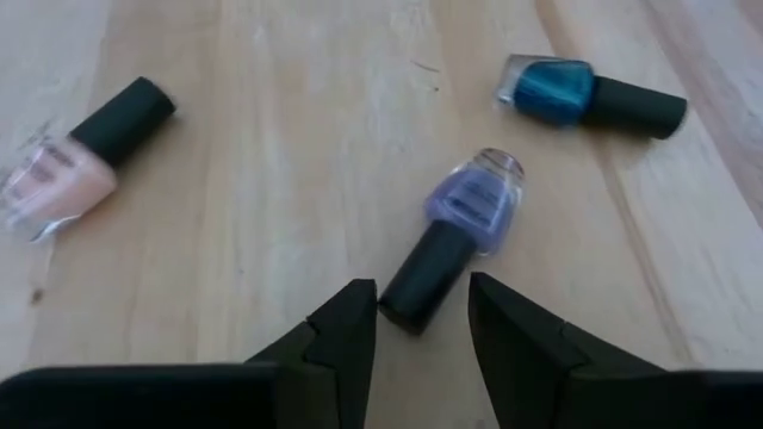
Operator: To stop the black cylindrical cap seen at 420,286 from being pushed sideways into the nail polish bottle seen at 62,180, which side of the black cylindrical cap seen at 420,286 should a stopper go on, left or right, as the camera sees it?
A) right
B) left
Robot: B
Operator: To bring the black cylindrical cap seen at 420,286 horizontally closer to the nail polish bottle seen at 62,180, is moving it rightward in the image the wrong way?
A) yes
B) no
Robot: A
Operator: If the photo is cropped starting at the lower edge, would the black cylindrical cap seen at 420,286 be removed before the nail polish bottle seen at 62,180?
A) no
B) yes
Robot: B
